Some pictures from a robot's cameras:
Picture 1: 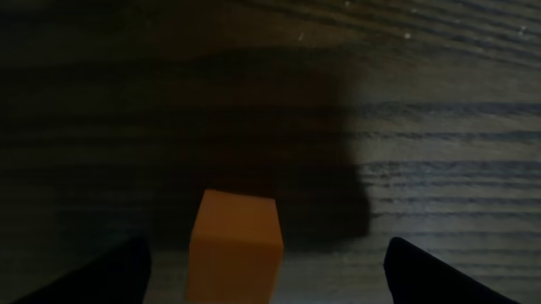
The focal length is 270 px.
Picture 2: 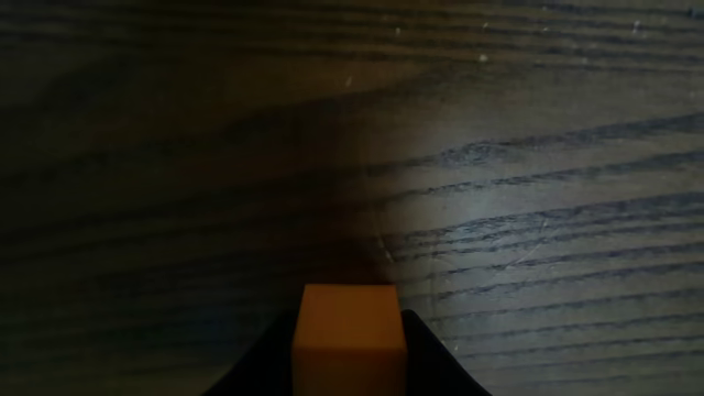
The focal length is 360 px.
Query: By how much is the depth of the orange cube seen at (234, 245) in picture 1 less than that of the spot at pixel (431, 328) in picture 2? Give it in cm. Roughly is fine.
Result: 3 centimeters
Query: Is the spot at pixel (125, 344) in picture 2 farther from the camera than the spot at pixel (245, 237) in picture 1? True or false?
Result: true
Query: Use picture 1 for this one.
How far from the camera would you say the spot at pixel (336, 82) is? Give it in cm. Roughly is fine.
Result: around 9 centimeters
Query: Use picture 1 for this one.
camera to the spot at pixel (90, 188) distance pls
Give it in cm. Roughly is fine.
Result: around 9 centimeters
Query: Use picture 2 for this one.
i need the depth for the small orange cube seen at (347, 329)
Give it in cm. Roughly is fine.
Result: around 8 centimeters
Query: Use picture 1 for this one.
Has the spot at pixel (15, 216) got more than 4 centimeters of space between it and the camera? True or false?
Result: true
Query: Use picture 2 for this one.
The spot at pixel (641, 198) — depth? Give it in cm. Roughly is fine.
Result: around 10 centimeters
